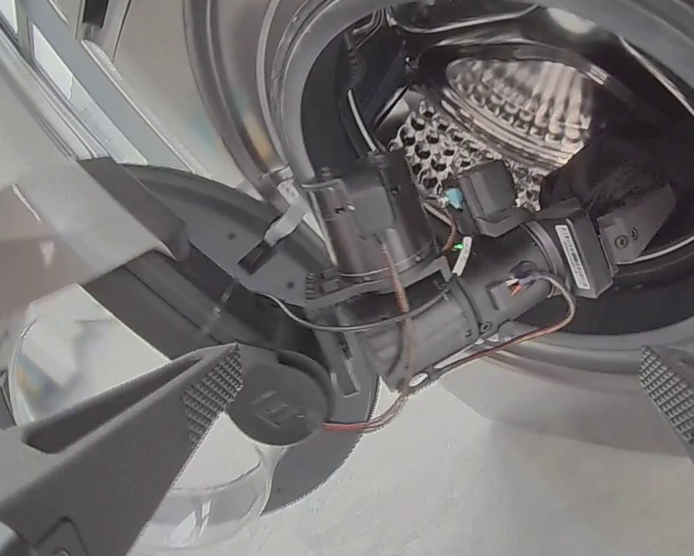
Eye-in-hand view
### Along the viewing direction, how far away is the spot at (306, 92)?
24.5 centimetres

### Tell me the distance from the camera to the spot at (274, 66).
23.6 centimetres

### Work out how far the spot at (216, 40) is from the camera's viewpoint.
24.4 centimetres

### If you measured straight from the spot at (306, 92) to the spot at (322, 93) with a ruler, what would you get?
2.6 centimetres

### The spot at (322, 93) is how far from the camera?
26.8 centimetres

